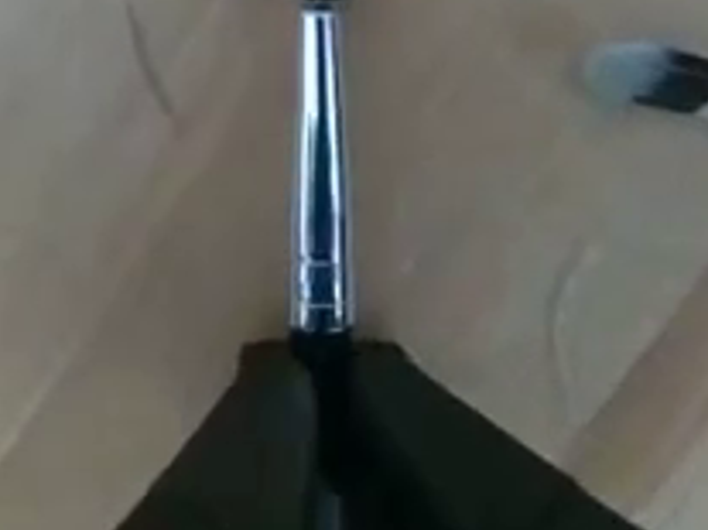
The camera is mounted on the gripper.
The spiky-tipped brush located at [323, 49] has a depth from the camera of 90 millimetres.
The distance between the lens and the spot at pixel [42, 306] is 93 millimetres.
The spot at pixel [696, 306] has a depth from the camera of 100 millimetres.
